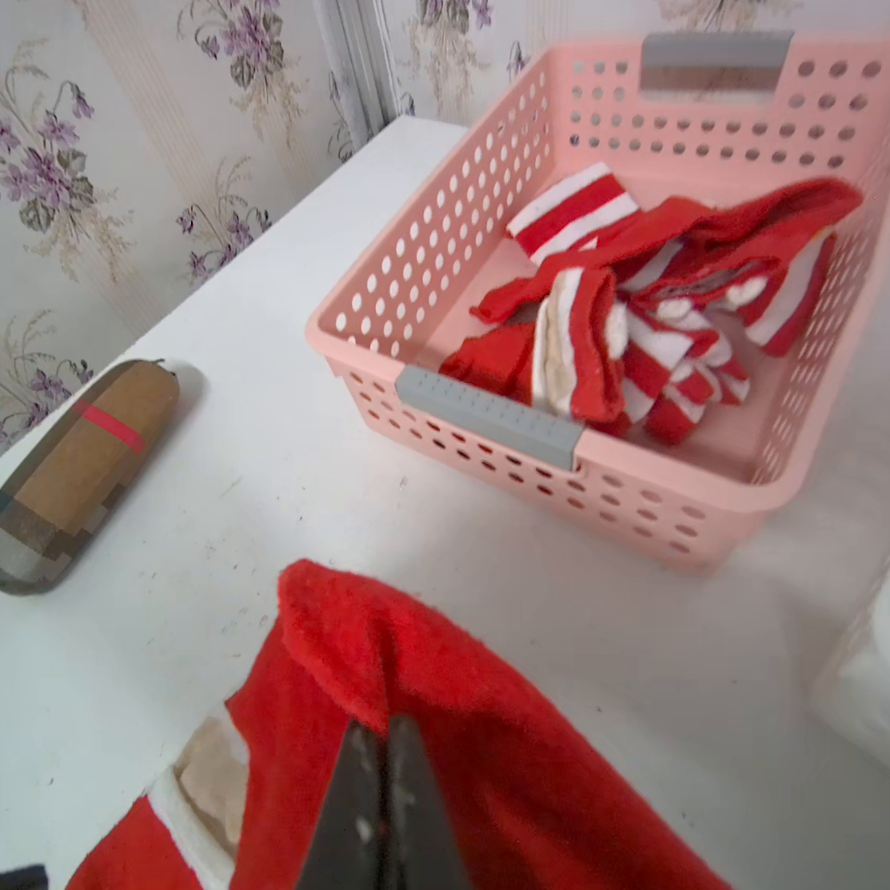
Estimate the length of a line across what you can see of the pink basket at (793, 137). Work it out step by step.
Real span ≈ 22.6 cm
Edge pixels: (455, 149), (860, 332)
Apparent span = √((860 - 455)² + (332 - 149)²) = 444 px
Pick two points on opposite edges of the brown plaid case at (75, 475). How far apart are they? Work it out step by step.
Real span ≈ 5.9 cm
Edge pixels: (36, 445), (114, 505)
Apparent span = √((114 - 36)² + (505 - 445)²) = 98 px
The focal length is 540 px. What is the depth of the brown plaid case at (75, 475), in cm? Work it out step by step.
Depth = focal length · real span / apparent span = 540 · 5.9 / 98 = 32.5 cm
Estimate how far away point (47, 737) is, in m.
0.273
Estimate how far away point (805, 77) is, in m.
0.307
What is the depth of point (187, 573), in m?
0.307
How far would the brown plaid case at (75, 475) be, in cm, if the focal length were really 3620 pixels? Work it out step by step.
Depth = focal length · real span / apparent span = 3620 · 5.9 / 98 = 217.9 cm
